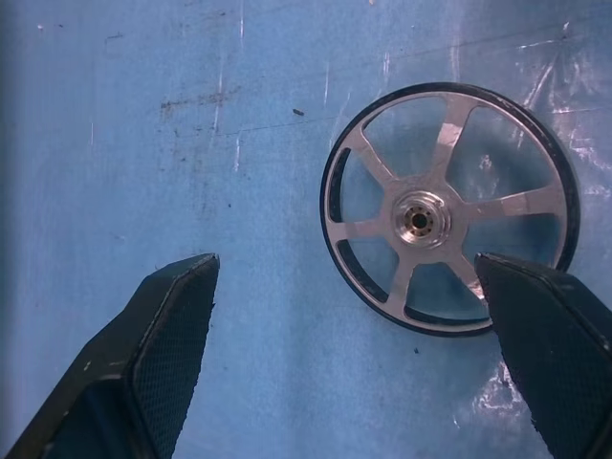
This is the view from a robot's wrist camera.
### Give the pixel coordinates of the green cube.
I don't see any green cube in this image.

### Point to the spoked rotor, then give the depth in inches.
(448, 207), 5 inches

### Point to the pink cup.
I can't tell, because I don't see any pink cup.

